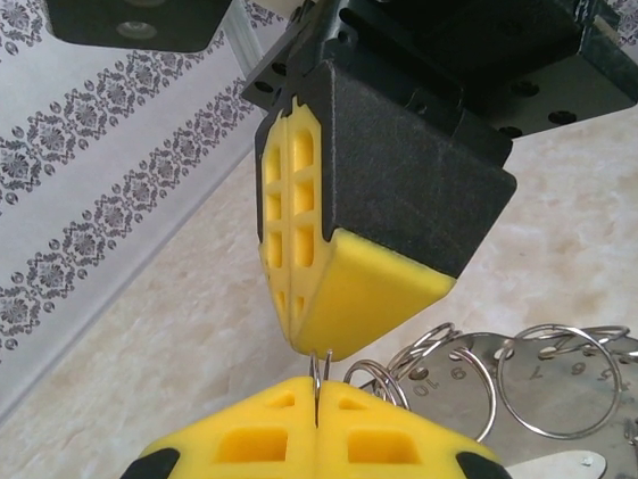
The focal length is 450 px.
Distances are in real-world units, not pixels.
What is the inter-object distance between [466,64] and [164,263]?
0.594m

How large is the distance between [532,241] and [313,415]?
0.423 m

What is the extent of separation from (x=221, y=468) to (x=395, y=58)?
3.83 inches

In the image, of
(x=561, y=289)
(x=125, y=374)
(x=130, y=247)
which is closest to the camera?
(x=561, y=289)

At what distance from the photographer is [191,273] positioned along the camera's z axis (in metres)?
0.599

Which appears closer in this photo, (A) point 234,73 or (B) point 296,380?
(B) point 296,380

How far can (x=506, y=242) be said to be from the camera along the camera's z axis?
45.2 centimetres

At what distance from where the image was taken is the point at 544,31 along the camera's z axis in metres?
0.096

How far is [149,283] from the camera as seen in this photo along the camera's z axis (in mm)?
615

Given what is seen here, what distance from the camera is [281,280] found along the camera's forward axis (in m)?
0.120

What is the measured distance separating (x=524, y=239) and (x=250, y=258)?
1.060 feet

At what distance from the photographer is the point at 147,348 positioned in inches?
20.28

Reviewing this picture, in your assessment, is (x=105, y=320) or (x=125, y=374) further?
(x=105, y=320)

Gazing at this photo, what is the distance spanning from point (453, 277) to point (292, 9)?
99mm

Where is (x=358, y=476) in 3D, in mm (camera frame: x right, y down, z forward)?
(5, 32, 59)

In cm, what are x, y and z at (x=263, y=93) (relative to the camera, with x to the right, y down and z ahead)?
(-1.9, -5.0, 15.4)

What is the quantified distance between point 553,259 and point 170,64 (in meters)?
0.629

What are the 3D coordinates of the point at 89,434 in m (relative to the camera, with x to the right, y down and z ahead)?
(-0.234, 0.198, 0.448)

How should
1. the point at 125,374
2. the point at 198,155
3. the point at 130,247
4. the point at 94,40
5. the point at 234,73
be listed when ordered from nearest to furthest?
the point at 94,40
the point at 125,374
the point at 130,247
the point at 198,155
the point at 234,73

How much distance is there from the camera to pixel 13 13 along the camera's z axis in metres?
0.530

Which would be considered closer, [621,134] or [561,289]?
[561,289]

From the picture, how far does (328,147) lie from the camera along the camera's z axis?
9.6 centimetres

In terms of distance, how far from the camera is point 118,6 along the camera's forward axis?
106 millimetres
